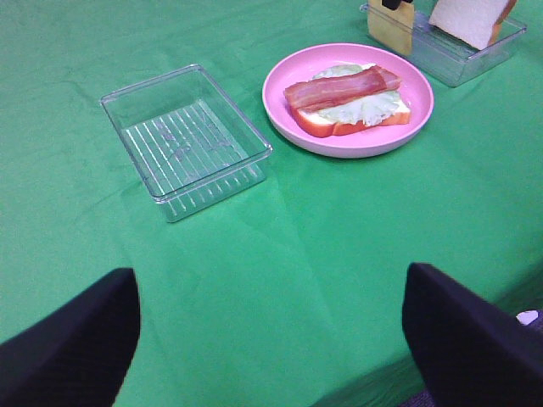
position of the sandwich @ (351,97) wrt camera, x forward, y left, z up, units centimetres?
[51.8, -10.1, 10.8]
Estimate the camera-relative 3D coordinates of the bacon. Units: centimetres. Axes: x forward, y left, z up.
[51.7, -5.5, 11.1]
